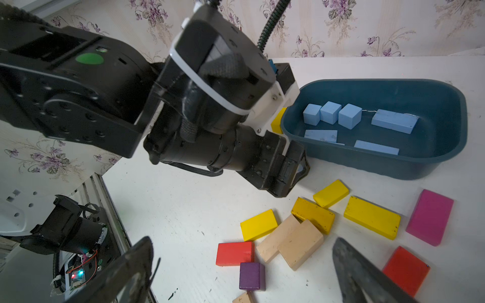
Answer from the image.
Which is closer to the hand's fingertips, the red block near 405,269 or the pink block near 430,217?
the red block
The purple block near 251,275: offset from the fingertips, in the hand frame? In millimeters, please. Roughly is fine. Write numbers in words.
nine millimetres to the right, one hundred sixty millimetres down and seventy-six millimetres forward
